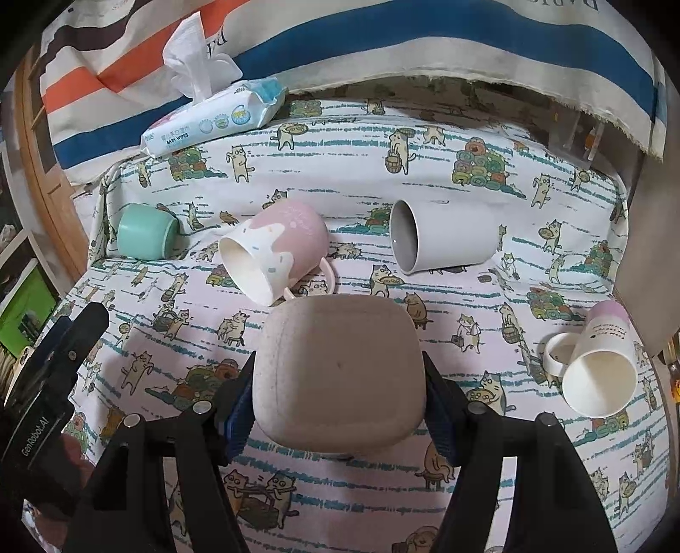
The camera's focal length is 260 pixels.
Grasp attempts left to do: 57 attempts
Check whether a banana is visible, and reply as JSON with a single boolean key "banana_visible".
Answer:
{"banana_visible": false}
Need depth of the cat-print cloth at (468, 170) from the camera.
Answer:
~10.0 inches.
Looking at this photo, what's the depth of the mint green cup at (147, 232)?
Answer:
~12.4 inches.
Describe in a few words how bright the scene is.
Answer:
Fairly bright and evenly lit.
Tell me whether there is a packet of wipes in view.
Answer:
Yes, there is.
Estimate how far the beige square-sided cup at (340, 370) lies from the surface at (443, 491) in the physical scene.
Answer:
~5.3 inches.
how much farther is the surface at (443, 491) compared to the beige square-sided cup at (340, 370)
Answer:
~1.6 inches.
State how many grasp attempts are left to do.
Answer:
57 attempts
